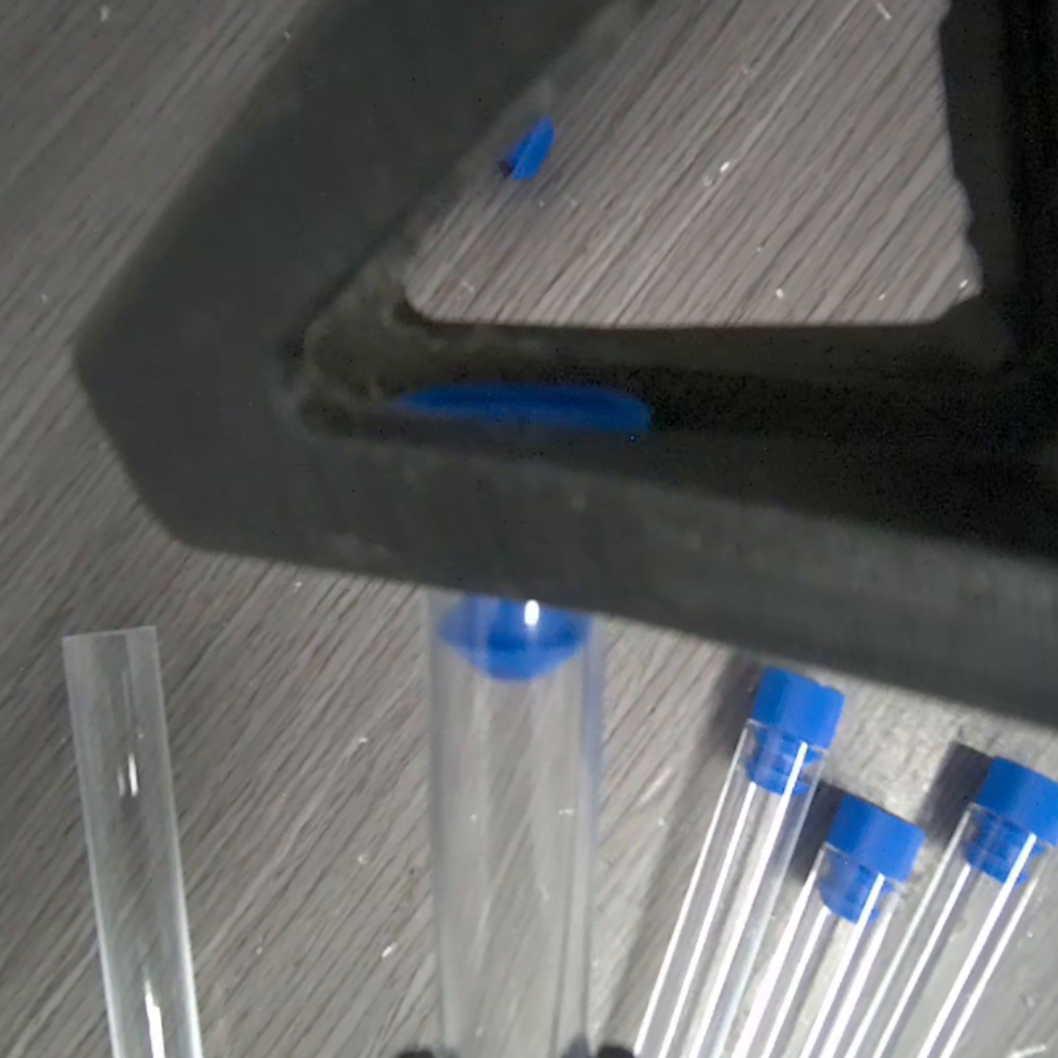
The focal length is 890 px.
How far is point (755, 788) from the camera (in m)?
0.174
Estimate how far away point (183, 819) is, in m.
0.166
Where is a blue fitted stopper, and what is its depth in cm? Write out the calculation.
Location: (1024, 804)
Endpoints: (993, 876), (1040, 774)
Size in pixels = sqrt((1040 - 993)**2 + (876 - 774)**2) = 112 px
Physical size ~ 2.0 cm
Depth = focal length * physical size / size in pixels = 890 * 2.0 / 112 = 15.9 cm
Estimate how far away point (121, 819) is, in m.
0.163
